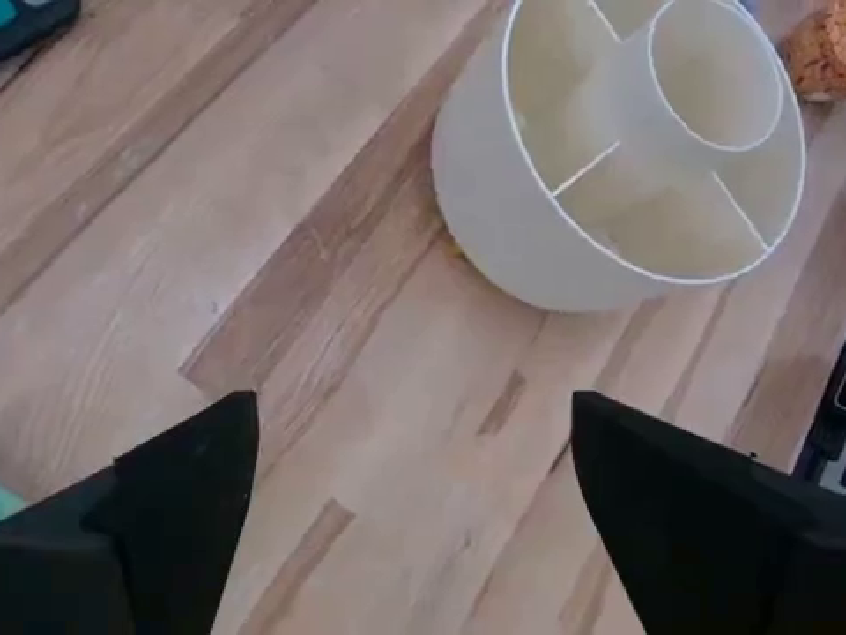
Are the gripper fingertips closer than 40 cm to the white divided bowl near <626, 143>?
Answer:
yes
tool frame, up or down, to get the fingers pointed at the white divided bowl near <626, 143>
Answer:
up
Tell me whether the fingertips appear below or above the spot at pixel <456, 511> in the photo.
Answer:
above
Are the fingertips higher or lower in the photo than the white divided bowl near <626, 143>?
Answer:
lower
